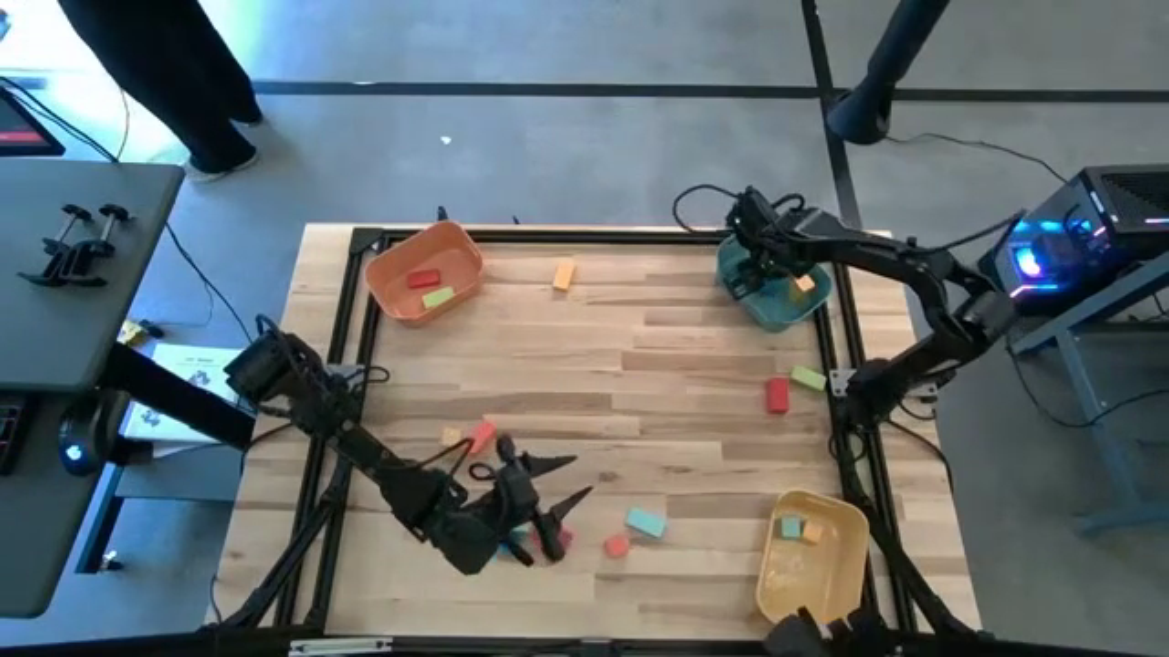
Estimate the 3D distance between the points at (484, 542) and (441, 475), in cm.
12.1
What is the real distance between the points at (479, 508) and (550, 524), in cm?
9.6
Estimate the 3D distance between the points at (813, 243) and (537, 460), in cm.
48.7
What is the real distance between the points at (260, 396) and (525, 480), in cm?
32.5
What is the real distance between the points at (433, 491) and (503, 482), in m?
0.091
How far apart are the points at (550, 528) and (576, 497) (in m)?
0.057
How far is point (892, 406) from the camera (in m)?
0.952
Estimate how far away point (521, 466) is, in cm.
81.1
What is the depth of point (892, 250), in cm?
73.3
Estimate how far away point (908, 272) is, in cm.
70.6
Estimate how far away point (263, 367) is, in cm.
66.0
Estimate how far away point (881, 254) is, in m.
0.735
